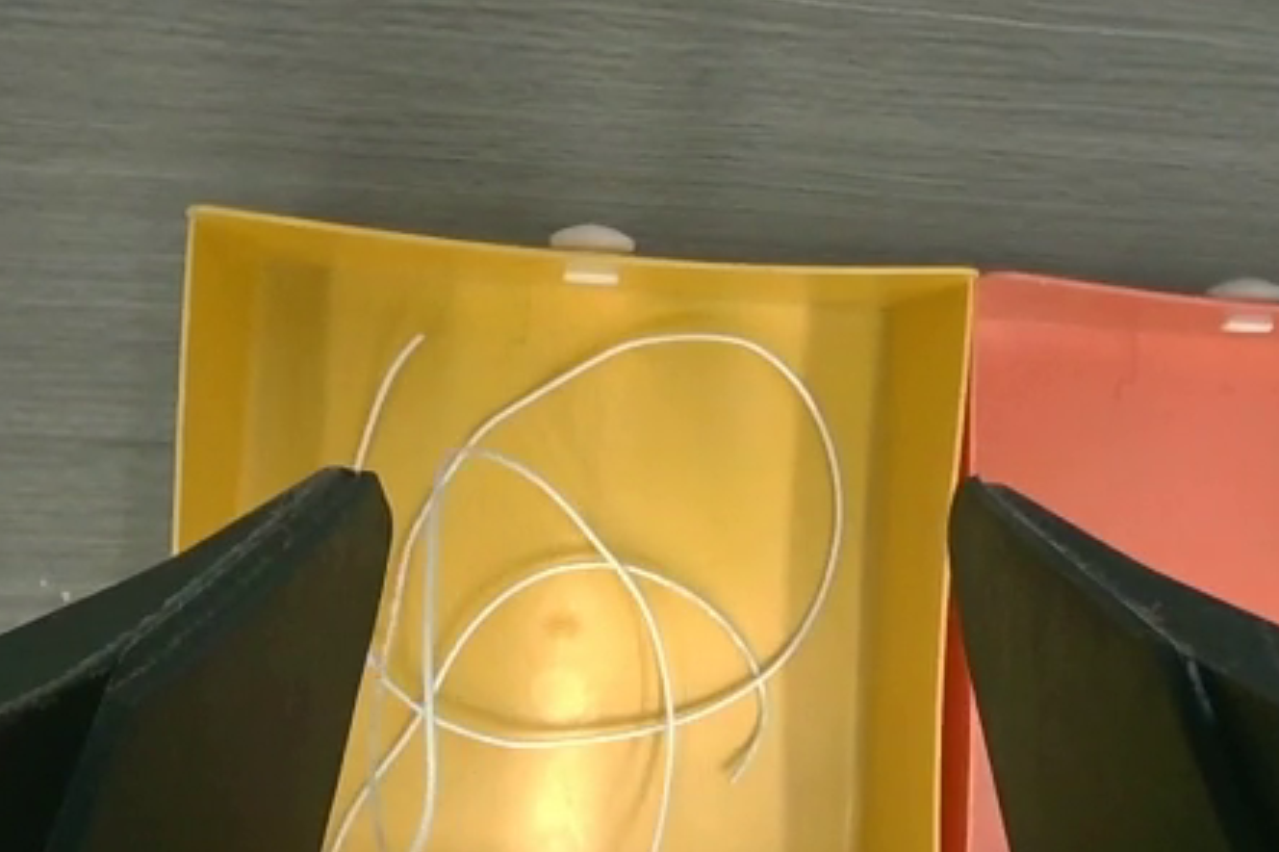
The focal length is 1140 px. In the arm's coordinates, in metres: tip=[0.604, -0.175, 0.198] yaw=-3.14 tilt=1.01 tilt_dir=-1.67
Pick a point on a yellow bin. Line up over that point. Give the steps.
Yellow bin: at (633, 541)
Spot straight below the gripper: (571, 500)
Offset right in the image ≈ 0.018 m
Offset up in the image ≈ -0.011 m
Image right, in the arm's axes = (cos(yaw), sin(yaw)) = (cos(-3.14), sin(-3.14)) = (-1.000, -0.002)
Image up, in the arm's axes = (-sin(yaw), cos(yaw)) = (0.002, -1.000)
Move = offset right × image right + offset up × image up = 0.018 × (-1.000, -0.002) + (-0.011) × (0.002, -1.000) = (-0.018, 0.011) m
Target = tip + move = (0.604, -0.175) + (-0.018, 0.011) = (0.586, -0.164) m
Length of the move = √((-0.018)² + 0.011²) = 0.021 m
Lined up to begin with (within 0.02 m)? 0.021 ≥ 0.02, so no
